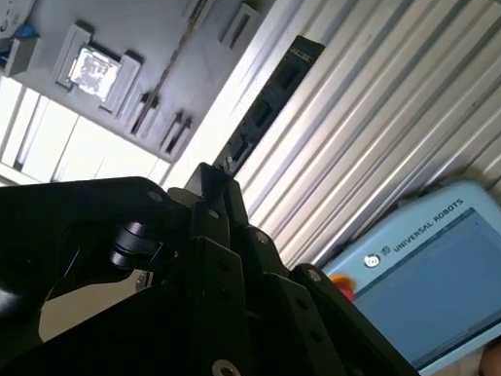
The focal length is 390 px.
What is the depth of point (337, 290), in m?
0.113
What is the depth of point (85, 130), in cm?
37.7
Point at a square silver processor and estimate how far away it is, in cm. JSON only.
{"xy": [94, 71], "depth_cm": 33.1}
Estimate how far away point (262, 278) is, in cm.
10.1
